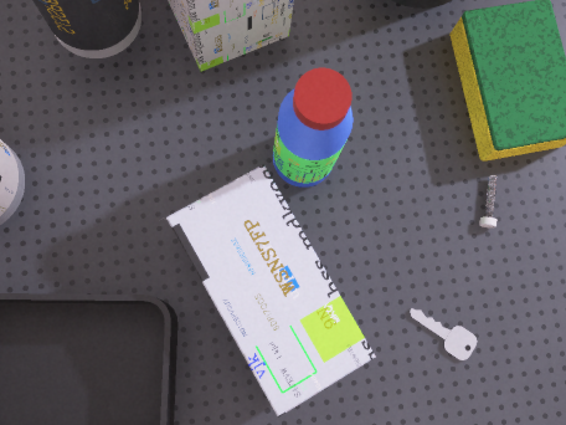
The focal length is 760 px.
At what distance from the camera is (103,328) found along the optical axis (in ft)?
1.632

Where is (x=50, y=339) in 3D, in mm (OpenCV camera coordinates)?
(-147, 81, 495)

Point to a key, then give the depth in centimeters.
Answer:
(451,336), 50.6 centimeters

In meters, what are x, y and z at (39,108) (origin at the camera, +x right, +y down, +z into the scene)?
(-0.164, -0.070, 0.522)

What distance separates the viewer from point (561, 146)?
0.528 m

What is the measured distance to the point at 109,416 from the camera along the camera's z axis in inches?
19.26

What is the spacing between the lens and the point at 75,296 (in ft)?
1.496

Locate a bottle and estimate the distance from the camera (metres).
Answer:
(313,127), 0.397 metres

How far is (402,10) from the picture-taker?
0.546 m

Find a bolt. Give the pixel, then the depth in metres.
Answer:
(489,206), 0.517 metres

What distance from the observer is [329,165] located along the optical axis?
18.63 inches

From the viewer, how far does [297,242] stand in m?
0.435

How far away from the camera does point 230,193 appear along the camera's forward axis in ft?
1.436
